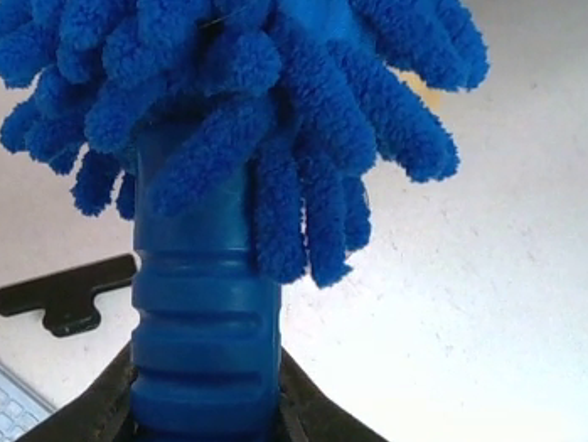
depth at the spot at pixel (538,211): 496 millimetres
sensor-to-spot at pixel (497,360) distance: 469 millimetres
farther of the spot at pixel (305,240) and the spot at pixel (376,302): The spot at pixel (376,302)
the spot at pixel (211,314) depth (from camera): 105 millimetres
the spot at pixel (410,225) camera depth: 483 millimetres
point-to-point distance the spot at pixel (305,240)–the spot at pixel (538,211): 422 millimetres
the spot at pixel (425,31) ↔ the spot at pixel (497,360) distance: 404 millimetres
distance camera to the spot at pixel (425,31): 104 millimetres
